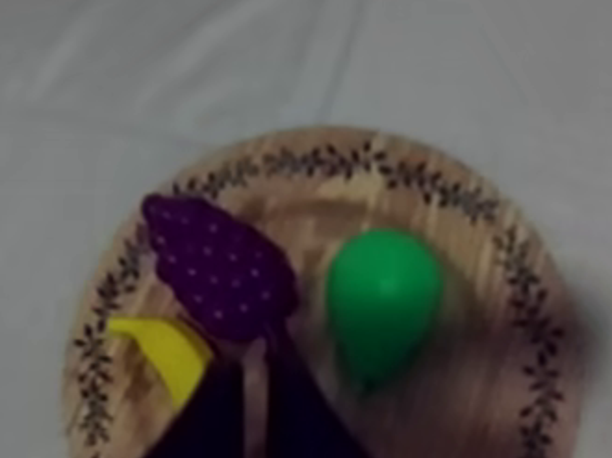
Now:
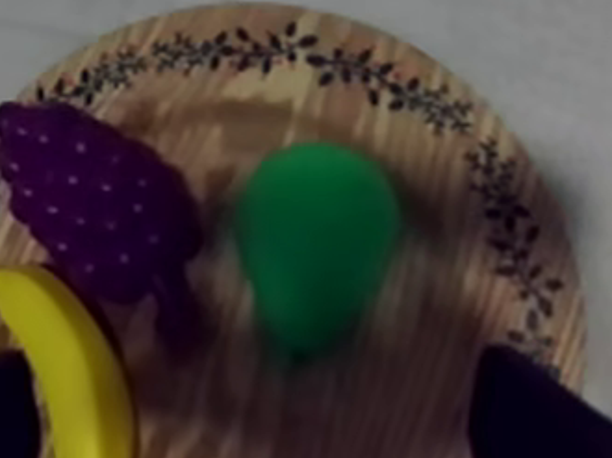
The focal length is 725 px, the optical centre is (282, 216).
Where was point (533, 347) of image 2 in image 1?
[541, 378]
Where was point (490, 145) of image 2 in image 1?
[511, 231]
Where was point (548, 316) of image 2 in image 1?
[553, 354]
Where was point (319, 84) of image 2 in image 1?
[387, 188]
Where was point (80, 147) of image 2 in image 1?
[213, 228]
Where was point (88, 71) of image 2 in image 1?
[213, 173]
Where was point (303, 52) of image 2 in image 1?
[376, 164]
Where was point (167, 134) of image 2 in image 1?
[273, 223]
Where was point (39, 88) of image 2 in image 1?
[175, 184]
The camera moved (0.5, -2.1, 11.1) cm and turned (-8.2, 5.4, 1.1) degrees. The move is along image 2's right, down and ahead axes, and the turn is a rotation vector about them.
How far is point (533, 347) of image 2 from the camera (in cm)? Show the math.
Same point in image 1: (541, 378)
Lens distortion: too large to triangulate
Estimated depth ≈ 27.6 cm
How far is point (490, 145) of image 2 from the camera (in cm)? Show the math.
Same point in image 1: (511, 231)
Lens distortion: too large to triangulate
Estimated depth ≈ 29.3 cm
